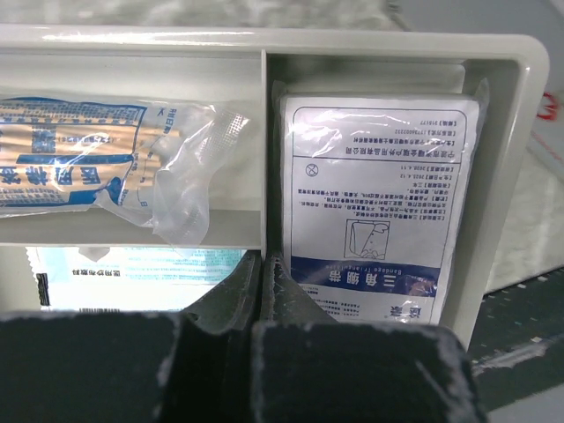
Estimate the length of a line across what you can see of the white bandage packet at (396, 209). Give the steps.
Actual size ≈ 6.1 cm
Endpoints: (283, 209), (461, 210)
Size in pixels = √((461 - 283)² + (210 - 209)²) = 178 px
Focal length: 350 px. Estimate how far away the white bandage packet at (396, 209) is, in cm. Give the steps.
Distance from the camera = focal length · actual size / size in pixels = 350 · 6.1 / 178 = 12.0 cm
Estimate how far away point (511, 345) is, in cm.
32.4
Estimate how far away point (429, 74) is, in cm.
12.5
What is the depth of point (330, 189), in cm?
12.0
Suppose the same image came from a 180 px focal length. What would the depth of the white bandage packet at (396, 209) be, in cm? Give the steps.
Distance from the camera = focal length · actual size / size in pixels = 180 · 6.1 / 178 = 6.2 cm
